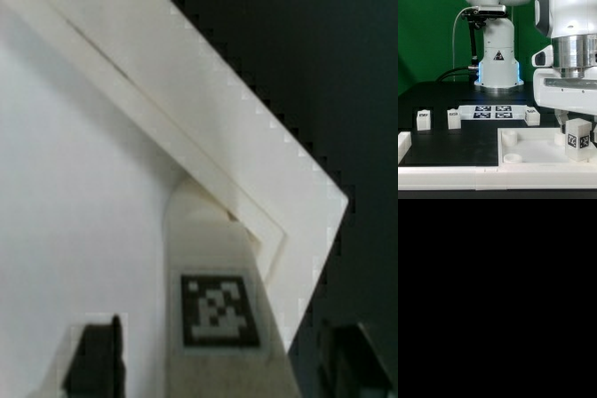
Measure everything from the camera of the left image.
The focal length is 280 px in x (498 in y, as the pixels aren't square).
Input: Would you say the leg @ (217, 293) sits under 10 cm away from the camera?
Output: yep
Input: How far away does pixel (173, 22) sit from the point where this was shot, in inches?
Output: 3.7 in
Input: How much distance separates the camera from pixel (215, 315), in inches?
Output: 2.6 in
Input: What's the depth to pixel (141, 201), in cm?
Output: 13.2 cm
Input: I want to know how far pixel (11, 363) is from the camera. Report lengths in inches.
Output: 5.5 in
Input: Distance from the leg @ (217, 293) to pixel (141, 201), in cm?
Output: 7.0 cm
